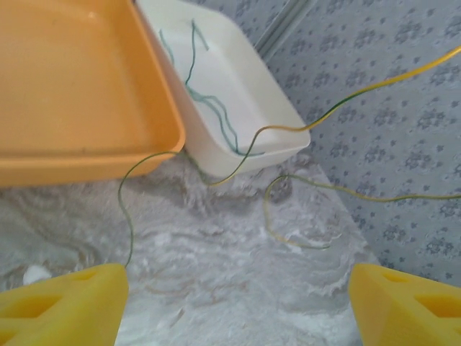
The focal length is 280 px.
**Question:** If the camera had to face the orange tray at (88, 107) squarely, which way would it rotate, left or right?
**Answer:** left

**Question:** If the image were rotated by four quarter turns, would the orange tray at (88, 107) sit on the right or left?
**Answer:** left

